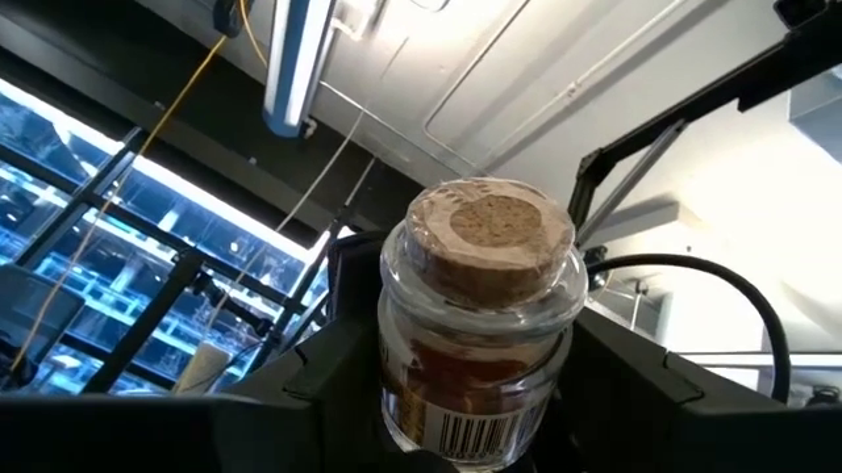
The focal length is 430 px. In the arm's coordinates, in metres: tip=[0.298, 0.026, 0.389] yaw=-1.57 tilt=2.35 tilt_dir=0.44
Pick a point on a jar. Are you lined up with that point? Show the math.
Jar: pixel (476, 327)
Spot straight below the gripper: (412, 445)
Offset right in the picture ≈ 0.005 m
Offset up in the picture ≈ -0.034 m, ignoring height (the point only appears above the landing spot because of the viewpoint)
Picture right, in the arm's axes = (cos(yaw), sin(yaw)) = (cos(-1.57), sin(-1.57)) = (0.001, -1.000)
Picture up, in the arm's axes = (-sin(yaw), cos(yaw)) = (1.000, 0.001)
Move = offset right × picture right + offset up × picture up = 0.005 × (0.001, -1.000) + (-0.034) × (1.000, 0.001) = (-0.034, -0.005) m
New position = tip + move = (0.298, 0.026) + (-0.034, -0.005) = (0.264, 0.021) m
Length of the move = √((-0.034)² + (-0.005)²) = 0.034 m
Lined up (within 0.02 m)? 0.034 ≥ 0.02, so no
